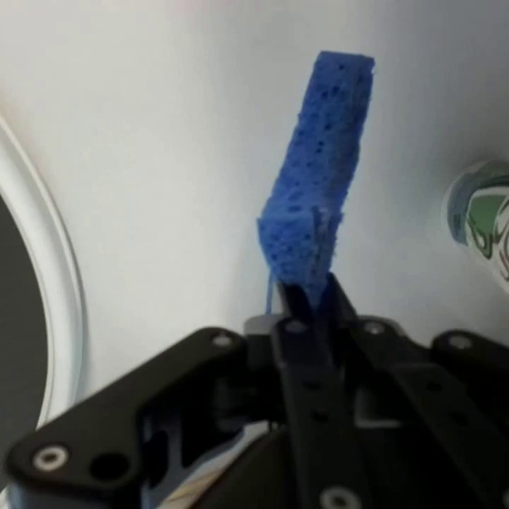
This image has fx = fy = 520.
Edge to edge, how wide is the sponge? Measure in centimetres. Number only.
2.2
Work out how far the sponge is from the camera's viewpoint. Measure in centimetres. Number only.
15.4
